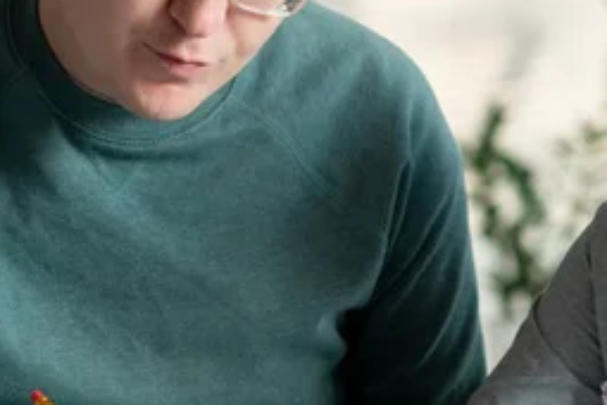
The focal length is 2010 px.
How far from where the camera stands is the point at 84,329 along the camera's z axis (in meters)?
1.78

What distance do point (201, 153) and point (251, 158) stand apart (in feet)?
0.16

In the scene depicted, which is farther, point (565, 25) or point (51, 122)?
point (565, 25)

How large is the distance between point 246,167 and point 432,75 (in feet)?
7.28

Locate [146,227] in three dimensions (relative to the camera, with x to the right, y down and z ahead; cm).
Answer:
(-14, 2, 179)

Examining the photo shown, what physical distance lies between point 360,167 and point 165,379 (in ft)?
0.88

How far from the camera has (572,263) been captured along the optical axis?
184 cm

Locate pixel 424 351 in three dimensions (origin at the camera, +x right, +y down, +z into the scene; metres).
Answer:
(0.11, 0.14, 1.86)

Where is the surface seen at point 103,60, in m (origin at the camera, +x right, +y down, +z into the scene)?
(-0.17, -0.12, 1.69)

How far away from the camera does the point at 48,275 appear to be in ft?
5.82

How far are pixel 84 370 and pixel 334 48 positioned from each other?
0.39 meters

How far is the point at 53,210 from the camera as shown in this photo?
1769 mm

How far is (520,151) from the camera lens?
399 centimetres

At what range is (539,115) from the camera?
400cm

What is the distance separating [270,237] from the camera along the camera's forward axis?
5.99 ft

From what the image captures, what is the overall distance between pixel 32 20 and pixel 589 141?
2.30m

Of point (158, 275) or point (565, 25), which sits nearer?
point (158, 275)

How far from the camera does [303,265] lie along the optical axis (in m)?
1.83

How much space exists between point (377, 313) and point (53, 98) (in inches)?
14.2

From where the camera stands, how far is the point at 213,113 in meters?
1.81
